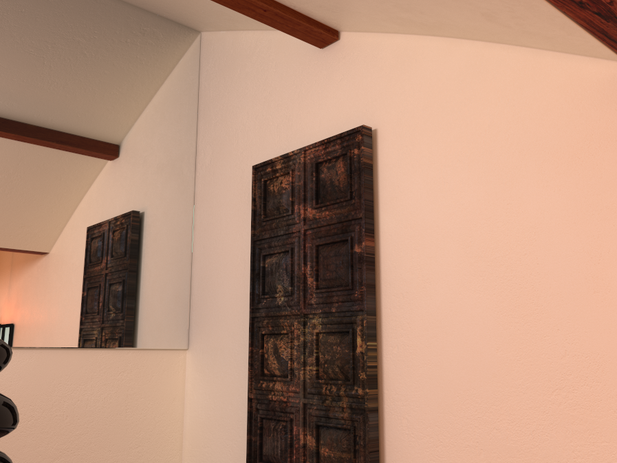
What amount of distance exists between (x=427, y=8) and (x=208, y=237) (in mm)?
1560

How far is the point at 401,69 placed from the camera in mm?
2159

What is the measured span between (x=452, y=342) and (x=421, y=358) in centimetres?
12

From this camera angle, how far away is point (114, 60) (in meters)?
2.91

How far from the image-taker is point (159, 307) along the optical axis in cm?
281

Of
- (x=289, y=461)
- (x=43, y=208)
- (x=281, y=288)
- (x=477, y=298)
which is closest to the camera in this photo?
(x=477, y=298)

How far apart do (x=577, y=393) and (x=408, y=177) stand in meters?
0.84

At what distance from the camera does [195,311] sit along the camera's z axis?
2889 millimetres

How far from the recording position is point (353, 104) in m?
2.31

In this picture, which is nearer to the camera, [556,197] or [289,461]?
[556,197]

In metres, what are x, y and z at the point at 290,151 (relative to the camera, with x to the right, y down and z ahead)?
(-0.07, -0.33, 2.54)

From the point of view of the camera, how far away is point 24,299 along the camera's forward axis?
242 cm

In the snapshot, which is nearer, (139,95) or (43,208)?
(43,208)

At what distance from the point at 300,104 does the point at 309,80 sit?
10cm

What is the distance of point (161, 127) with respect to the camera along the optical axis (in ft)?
9.86

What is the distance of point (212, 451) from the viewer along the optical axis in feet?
8.67

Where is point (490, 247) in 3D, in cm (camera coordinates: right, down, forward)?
(52, 5, 177)

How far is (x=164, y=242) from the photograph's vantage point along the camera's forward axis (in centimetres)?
289

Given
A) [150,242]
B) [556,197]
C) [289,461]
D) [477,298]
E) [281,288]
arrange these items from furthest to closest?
[150,242], [281,288], [289,461], [477,298], [556,197]

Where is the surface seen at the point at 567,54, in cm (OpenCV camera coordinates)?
(71, -48, 170)

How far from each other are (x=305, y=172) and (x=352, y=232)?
37 cm

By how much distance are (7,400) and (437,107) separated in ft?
5.32
